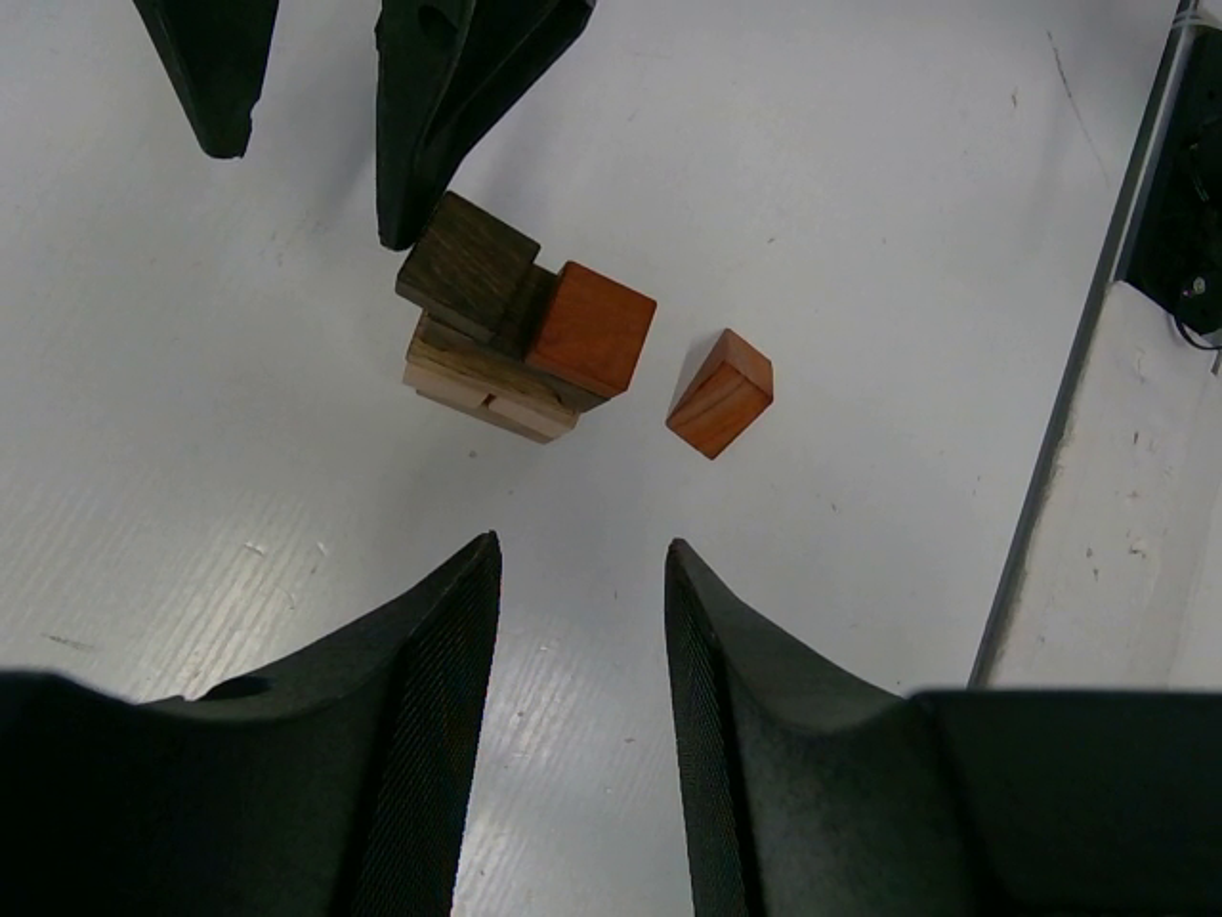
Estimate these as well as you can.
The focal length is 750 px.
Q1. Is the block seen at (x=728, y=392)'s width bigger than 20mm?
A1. yes

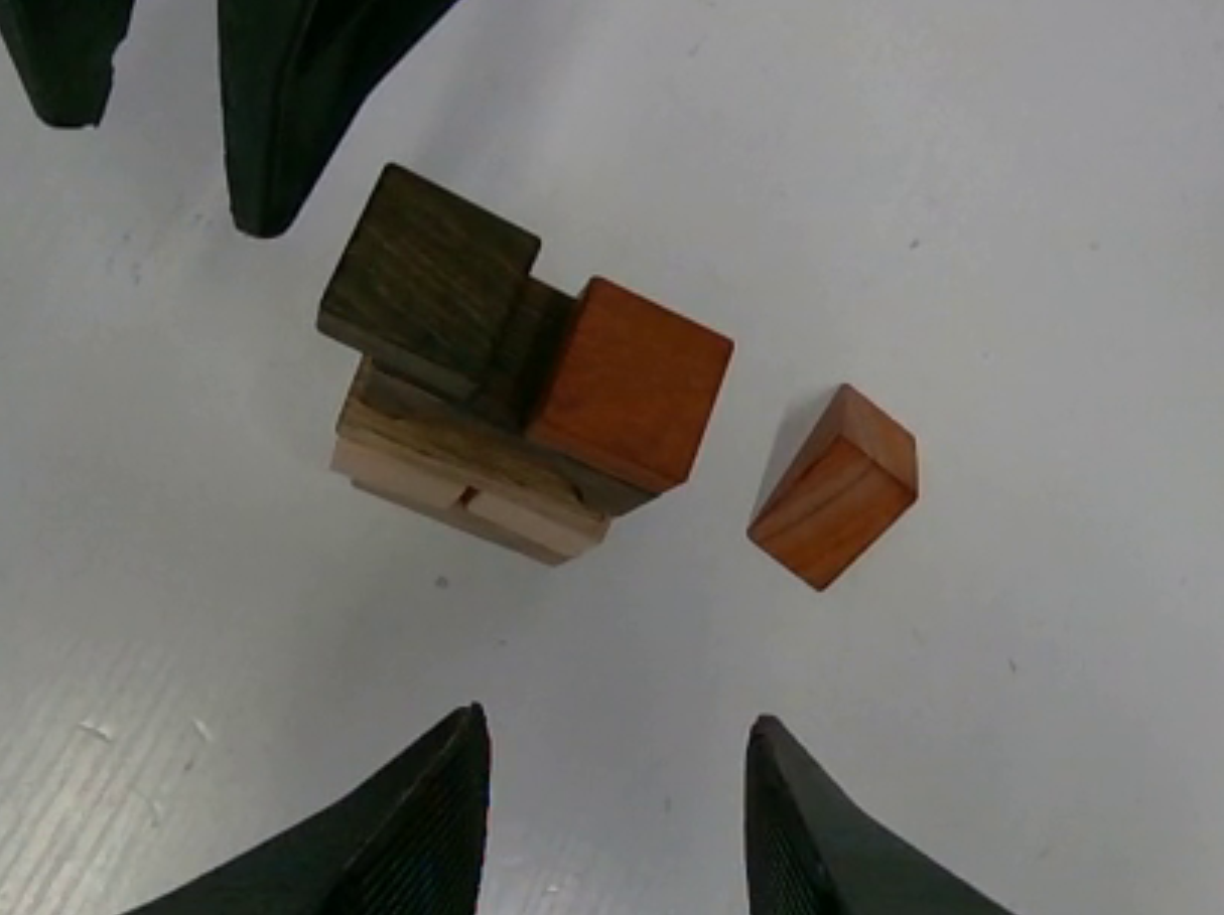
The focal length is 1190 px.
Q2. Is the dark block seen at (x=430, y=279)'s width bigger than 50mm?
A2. no

